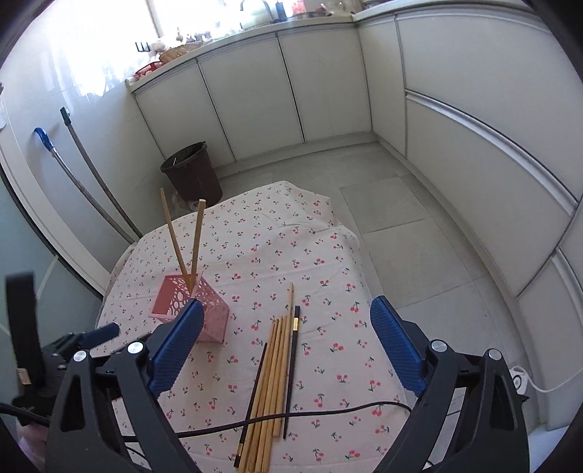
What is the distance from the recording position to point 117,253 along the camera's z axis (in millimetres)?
686

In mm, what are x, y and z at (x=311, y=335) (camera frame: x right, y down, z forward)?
(34, 135, 299)

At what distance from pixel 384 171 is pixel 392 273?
0.589 meters

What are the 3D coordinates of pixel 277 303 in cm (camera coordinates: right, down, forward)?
(-1.7, 10.0, 35.0)

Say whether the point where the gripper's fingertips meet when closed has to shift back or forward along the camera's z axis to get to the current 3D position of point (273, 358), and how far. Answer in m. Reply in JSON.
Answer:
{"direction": "forward", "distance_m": 0.154}

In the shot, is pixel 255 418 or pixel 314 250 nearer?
pixel 255 418

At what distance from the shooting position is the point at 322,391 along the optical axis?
23.9 cm

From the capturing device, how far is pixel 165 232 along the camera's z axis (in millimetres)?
572

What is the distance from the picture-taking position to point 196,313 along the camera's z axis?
0.100 metres

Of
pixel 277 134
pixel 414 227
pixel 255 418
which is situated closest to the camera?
pixel 255 418

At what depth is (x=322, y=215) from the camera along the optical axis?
0.524 m

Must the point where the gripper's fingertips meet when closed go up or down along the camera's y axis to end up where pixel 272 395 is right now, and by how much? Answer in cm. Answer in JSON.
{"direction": "down", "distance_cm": 16.9}

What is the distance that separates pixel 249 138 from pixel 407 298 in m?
1.074

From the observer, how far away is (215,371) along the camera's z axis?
28.8cm

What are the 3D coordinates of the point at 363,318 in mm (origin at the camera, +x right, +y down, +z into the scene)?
(108, 111, 296)

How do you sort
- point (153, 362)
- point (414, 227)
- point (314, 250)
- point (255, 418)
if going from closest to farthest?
point (153, 362), point (255, 418), point (314, 250), point (414, 227)

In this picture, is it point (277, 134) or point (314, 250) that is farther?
point (277, 134)

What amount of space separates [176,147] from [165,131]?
121 millimetres

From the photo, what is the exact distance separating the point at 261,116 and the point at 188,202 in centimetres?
57.7

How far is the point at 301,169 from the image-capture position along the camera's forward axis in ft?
3.795

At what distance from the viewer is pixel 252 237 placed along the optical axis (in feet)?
1.509

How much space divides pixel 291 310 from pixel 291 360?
8.1cm

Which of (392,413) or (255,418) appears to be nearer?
(392,413)

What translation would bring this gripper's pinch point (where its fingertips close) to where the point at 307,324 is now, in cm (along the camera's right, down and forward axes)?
(2.8, 8.7, 18.4)

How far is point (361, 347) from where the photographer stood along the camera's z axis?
0.267 metres

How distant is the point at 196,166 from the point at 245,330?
85.6 cm

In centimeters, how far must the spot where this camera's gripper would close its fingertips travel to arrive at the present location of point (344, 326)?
20.3
